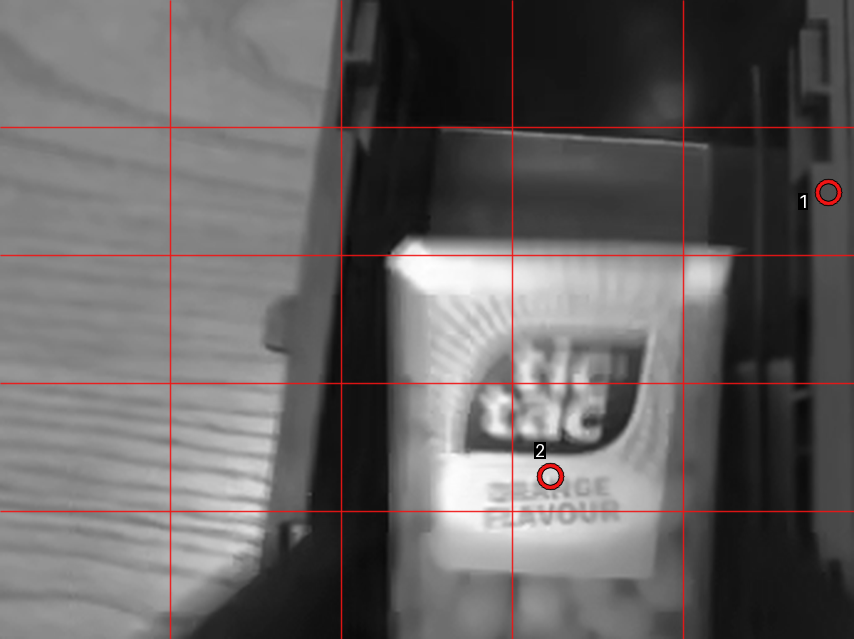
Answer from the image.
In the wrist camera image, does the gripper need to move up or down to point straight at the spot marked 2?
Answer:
up
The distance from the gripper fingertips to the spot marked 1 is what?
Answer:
around 8.9 cm
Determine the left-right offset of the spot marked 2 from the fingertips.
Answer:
0.2 cm right
